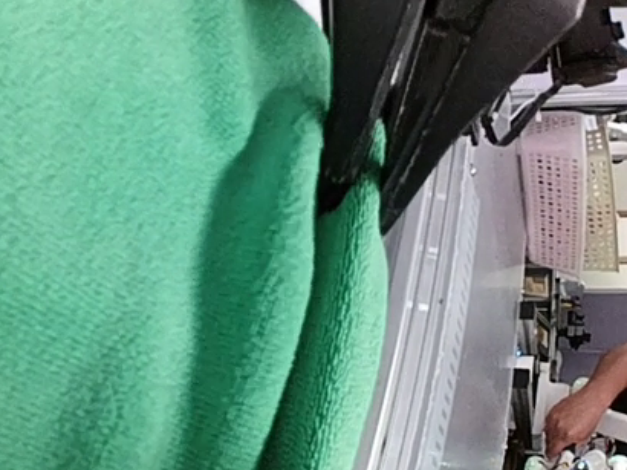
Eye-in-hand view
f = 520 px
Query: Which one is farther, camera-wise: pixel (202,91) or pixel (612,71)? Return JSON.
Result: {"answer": "pixel (612,71)"}
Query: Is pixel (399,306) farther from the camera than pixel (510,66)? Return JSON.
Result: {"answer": true}
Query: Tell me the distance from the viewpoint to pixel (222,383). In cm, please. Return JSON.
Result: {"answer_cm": 9.0}
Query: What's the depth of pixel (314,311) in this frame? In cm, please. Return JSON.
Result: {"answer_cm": 10.6}
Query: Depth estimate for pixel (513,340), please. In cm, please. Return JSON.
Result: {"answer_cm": 68.0}
